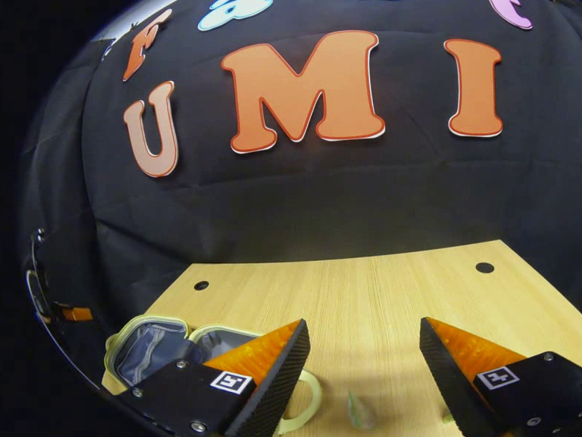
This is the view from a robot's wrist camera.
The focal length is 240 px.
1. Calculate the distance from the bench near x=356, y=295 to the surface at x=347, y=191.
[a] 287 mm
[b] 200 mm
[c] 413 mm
[a]
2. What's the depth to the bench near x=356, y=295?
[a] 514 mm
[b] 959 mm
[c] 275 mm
[a]
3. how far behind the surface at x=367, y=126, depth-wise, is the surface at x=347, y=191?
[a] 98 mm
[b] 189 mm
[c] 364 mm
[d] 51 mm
[a]
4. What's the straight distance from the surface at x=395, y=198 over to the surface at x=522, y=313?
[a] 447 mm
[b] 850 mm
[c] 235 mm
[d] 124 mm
[a]
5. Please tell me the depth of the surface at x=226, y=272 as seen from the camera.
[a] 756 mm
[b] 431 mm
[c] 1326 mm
[a]
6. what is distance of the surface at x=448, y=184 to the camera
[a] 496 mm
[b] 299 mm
[a]
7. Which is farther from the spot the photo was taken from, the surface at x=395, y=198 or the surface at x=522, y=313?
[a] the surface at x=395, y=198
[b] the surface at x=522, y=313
[a]
